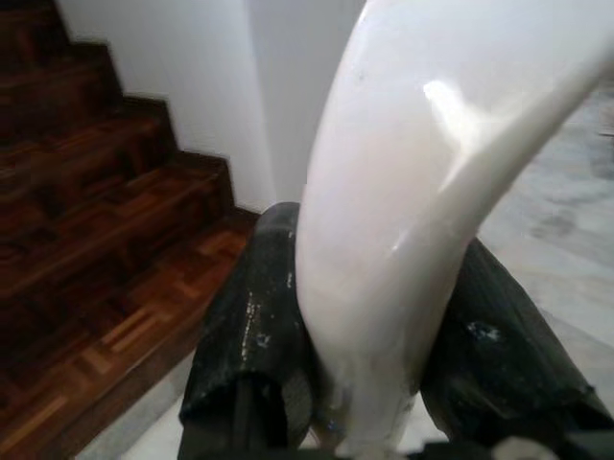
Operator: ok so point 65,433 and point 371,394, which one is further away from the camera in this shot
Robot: Point 65,433
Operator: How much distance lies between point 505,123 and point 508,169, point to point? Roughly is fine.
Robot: 1 centimetre
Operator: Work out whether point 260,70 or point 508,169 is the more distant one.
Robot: Point 260,70
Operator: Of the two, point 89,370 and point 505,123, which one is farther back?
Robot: Point 89,370
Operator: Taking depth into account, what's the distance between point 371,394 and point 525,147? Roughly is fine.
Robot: 5 centimetres
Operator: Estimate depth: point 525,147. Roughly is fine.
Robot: 7 centimetres
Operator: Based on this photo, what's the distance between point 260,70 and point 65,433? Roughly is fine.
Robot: 91 centimetres
